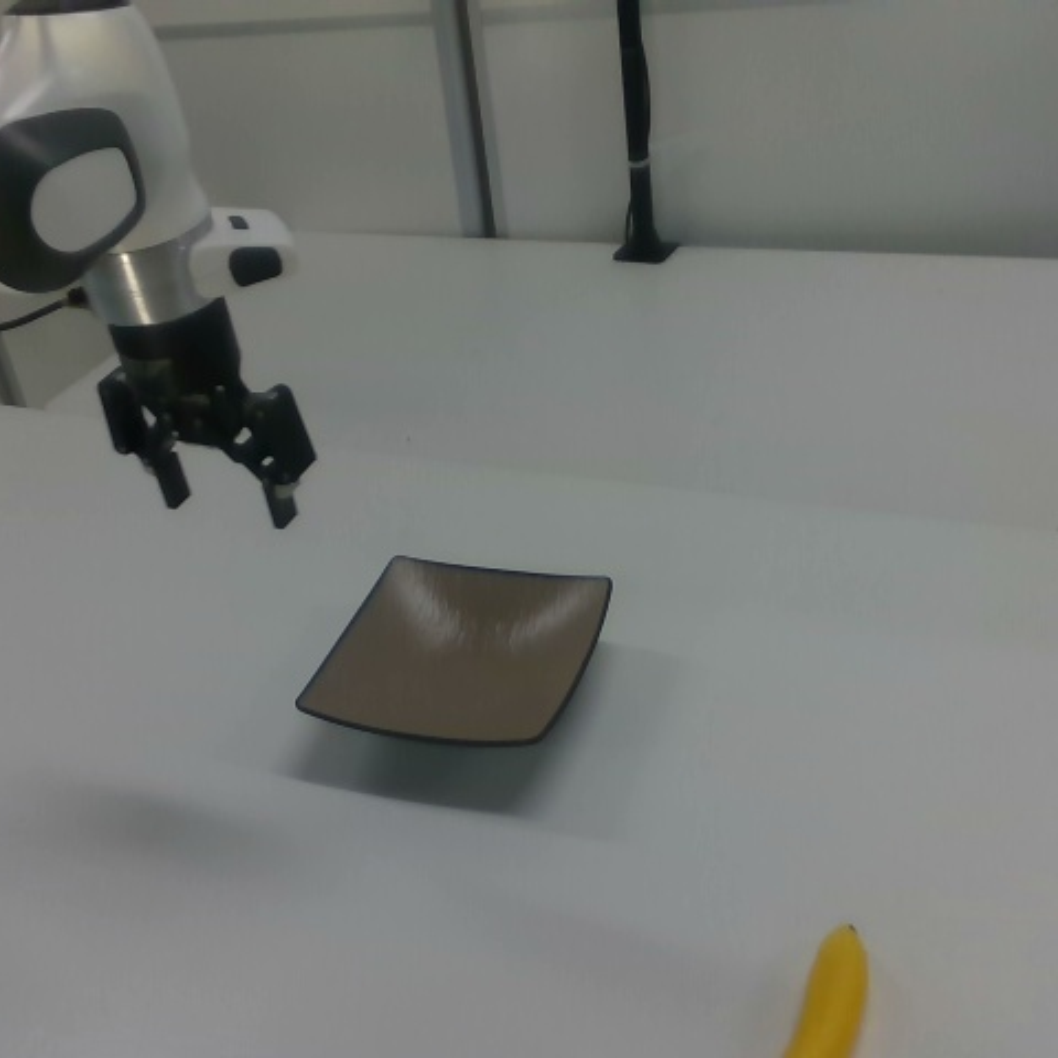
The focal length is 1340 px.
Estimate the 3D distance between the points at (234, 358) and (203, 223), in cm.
9.3
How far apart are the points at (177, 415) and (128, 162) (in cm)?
20.2
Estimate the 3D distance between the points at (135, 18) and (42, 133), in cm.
9.6
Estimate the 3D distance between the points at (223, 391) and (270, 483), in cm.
7.0
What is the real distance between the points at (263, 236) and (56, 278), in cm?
14.4
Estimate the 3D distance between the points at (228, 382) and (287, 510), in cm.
9.9
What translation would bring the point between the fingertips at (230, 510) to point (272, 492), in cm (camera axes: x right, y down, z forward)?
3.6, -1.1, -4.5
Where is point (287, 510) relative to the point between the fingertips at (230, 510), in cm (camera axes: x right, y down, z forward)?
4.5, 0.1, -3.8
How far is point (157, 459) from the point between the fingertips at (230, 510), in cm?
6.1
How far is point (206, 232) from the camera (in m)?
0.799
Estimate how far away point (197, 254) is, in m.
0.790
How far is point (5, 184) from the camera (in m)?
0.669
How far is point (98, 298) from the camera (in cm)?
80.0
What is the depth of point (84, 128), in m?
0.701
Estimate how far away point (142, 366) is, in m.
0.828
